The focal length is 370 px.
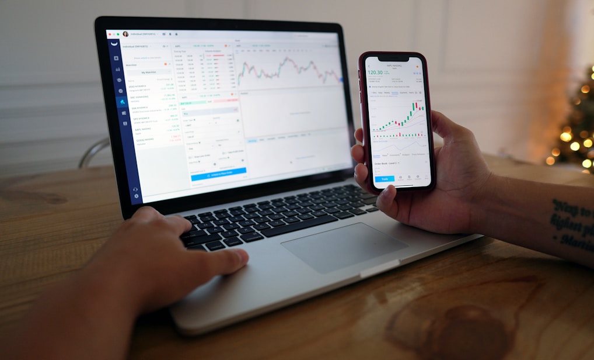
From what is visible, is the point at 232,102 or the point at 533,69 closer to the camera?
the point at 232,102

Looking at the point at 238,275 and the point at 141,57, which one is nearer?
the point at 238,275

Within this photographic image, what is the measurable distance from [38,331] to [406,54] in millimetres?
585

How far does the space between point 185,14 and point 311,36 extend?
0.58 m

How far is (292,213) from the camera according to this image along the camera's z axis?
61 cm

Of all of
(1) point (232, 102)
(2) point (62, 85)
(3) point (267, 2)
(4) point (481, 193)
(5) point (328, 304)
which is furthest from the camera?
(3) point (267, 2)

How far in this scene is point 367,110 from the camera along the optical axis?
58 centimetres

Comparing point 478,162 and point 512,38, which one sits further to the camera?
point 512,38

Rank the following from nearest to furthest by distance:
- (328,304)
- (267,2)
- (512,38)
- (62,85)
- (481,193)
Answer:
(328,304)
(481,193)
(62,85)
(267,2)
(512,38)

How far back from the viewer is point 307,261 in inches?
17.9

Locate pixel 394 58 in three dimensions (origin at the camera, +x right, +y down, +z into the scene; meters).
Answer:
(0.16, -0.20, 0.60)

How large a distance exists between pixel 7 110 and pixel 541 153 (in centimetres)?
288

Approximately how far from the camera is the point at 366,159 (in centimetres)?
59

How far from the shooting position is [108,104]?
1.90ft

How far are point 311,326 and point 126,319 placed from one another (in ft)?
0.54

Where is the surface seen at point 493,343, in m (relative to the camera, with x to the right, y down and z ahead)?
(0.17, 0.15, 0.33)

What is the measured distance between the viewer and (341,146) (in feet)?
2.63

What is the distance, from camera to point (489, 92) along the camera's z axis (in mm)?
2031

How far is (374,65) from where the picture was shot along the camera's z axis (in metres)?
0.59

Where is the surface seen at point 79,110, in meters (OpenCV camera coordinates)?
(-0.65, -0.21, 1.11)

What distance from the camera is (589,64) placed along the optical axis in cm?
243

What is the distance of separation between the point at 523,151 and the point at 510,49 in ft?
2.23

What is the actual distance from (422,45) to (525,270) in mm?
1475
